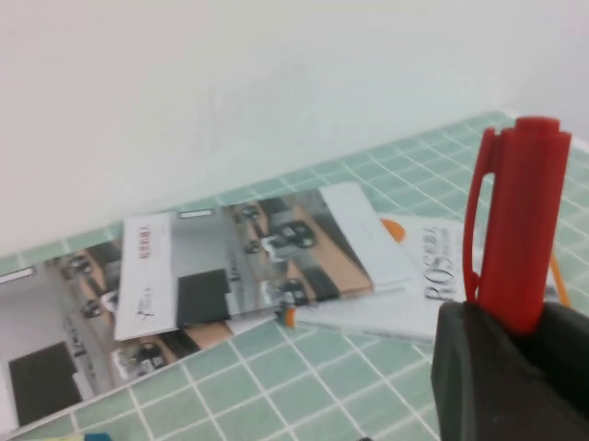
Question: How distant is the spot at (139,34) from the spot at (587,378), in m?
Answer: 0.542

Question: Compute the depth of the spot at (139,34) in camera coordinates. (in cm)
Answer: 55.1

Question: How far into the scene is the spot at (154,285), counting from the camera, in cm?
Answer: 56.1

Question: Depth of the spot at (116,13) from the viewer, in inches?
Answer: 21.0

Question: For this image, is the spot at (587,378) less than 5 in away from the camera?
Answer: Yes

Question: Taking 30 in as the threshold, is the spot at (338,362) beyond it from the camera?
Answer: No

